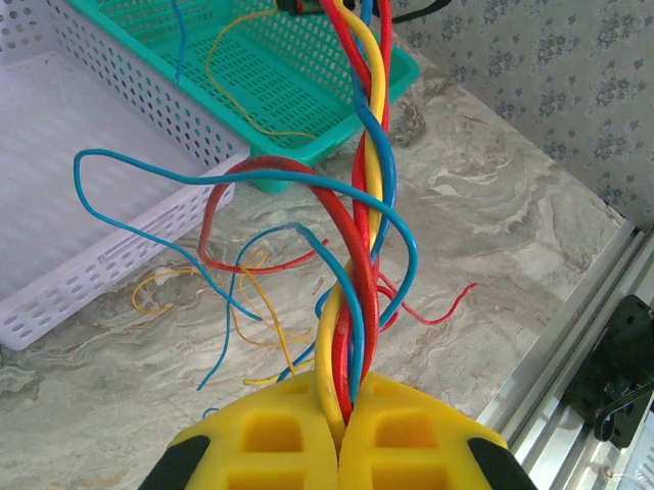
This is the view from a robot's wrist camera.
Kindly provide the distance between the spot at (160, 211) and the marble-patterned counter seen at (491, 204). roughly 42.0 centimeters
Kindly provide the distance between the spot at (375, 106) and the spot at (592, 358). roughly 47.9 centimeters
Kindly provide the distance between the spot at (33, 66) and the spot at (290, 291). roughly 40.8 centimeters
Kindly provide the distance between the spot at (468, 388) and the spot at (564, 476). roughly 11.3 centimeters
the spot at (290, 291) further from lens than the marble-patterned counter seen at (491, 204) no
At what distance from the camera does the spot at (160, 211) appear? roughly 31.8 centimeters
